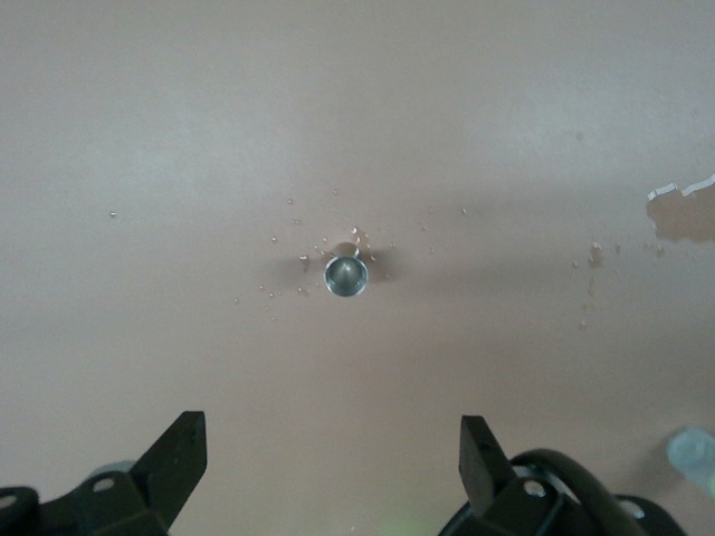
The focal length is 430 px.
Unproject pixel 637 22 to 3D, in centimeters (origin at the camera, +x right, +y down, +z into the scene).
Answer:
(34.8, -31.5, 54.0)

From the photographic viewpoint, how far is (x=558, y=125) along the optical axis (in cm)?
56.4

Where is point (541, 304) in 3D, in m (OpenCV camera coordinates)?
(0.258, 0.045, 0.618)

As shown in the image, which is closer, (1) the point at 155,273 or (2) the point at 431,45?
(2) the point at 431,45

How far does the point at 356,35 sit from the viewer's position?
53.2 centimetres

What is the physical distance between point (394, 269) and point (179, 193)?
30.4 cm

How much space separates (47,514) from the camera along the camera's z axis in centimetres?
10.6

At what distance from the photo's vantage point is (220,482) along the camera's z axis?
2.170 ft

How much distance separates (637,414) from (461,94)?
54.9cm

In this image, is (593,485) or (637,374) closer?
(593,485)

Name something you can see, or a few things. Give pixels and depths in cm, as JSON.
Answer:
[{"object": "jigger", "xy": [346, 276], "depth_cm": 48.2}]

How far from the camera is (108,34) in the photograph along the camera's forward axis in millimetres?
522

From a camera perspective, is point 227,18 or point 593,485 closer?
point 593,485

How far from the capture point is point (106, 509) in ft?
0.338

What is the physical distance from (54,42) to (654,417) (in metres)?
0.978

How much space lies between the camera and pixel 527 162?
0.573 meters

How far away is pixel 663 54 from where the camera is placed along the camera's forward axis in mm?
550
